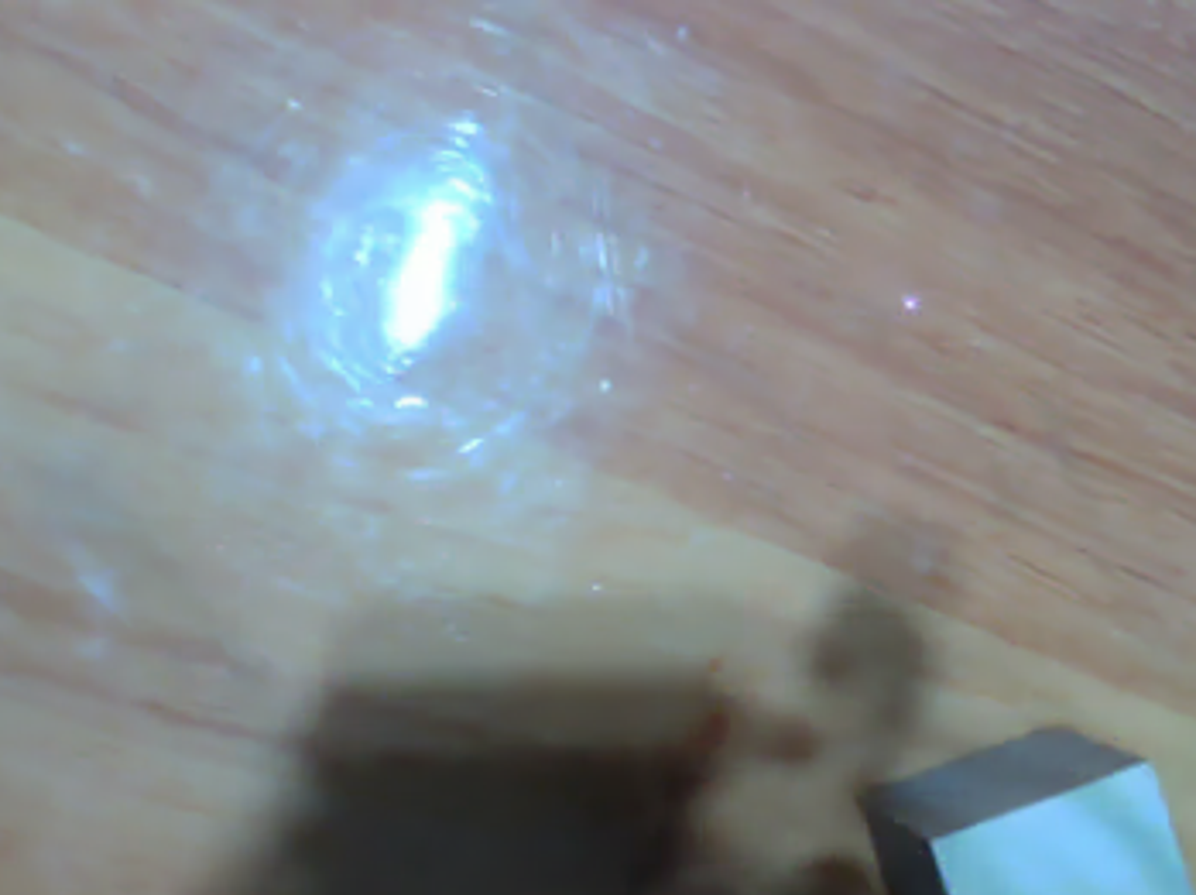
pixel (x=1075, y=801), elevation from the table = 4.9 cm.
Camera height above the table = 36.6 cm.
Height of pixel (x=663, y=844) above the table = 0.0 cm.
